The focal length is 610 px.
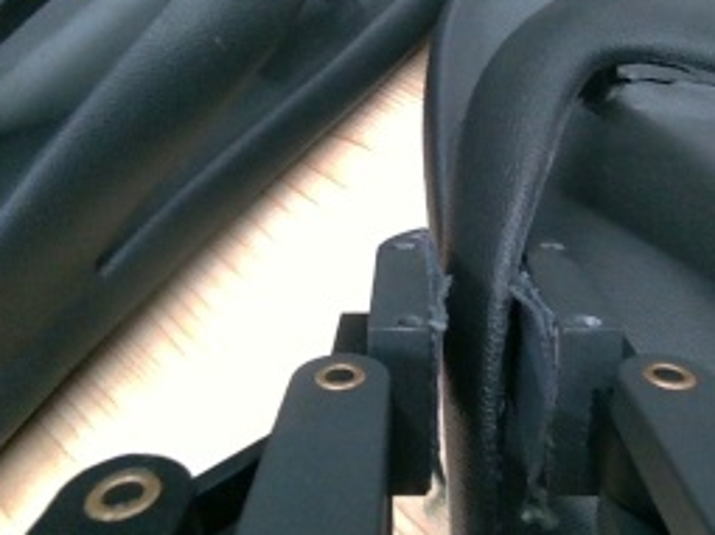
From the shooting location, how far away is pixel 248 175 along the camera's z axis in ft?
0.545

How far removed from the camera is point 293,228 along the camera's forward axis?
0.580ft

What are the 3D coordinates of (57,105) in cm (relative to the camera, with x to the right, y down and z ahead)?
(-8.7, -4.8, 18.5)

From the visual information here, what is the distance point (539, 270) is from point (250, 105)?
103 millimetres

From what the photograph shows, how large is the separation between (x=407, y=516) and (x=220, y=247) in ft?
0.299

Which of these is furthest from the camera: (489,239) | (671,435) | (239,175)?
(239,175)

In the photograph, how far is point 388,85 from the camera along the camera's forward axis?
0.615 ft

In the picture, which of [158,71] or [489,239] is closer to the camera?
[489,239]

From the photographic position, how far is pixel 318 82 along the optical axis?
167 mm

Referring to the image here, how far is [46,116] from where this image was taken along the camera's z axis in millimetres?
185

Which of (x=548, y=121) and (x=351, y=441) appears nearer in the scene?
(x=351, y=441)

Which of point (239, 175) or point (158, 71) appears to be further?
point (239, 175)

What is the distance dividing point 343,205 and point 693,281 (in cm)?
9.4

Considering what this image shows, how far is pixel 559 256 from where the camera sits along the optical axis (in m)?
0.093

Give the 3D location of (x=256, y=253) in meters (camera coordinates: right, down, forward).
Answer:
(-0.028, -0.004, 0.177)

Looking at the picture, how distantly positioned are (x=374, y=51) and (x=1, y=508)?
0.157 metres

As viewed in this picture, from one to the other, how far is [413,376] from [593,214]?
84 millimetres

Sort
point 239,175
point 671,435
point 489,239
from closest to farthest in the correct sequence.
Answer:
1. point 671,435
2. point 489,239
3. point 239,175

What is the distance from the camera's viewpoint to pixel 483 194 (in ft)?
0.311

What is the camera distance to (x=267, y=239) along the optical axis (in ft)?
0.583

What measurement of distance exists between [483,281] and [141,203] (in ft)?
0.315

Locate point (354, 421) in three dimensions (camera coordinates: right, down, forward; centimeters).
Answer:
(0.0, 1.6, 6.3)

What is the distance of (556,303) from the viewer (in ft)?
0.255
